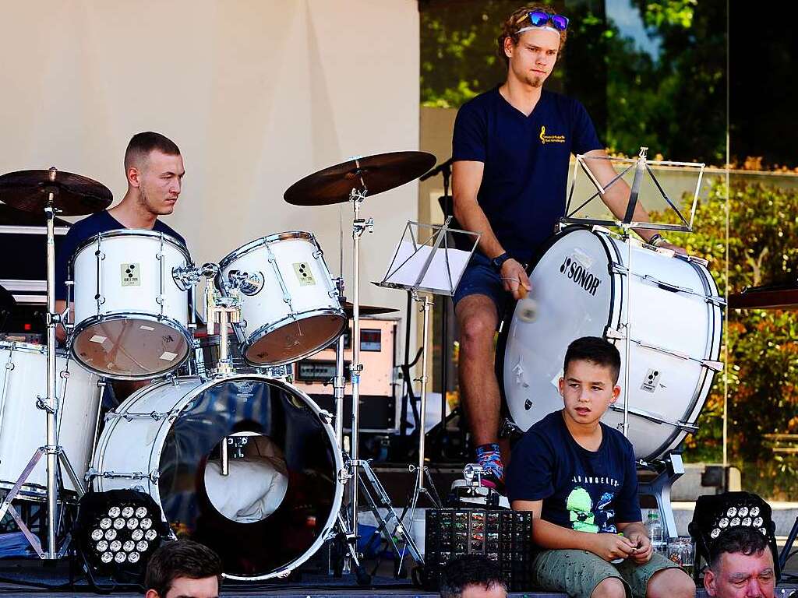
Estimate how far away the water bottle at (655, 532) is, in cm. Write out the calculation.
Edge pixels: (650, 509), (665, 555)
Physical size: about 18.1 cm
Apparent size = sqrt((665 - 650)^2 + (555 - 509)^2) = 48 px
Focal length: about 2440 px
Distance from the camera = focal length * physical size / apparent size = 2440 * 18.1 / 48 = 920.1 cm
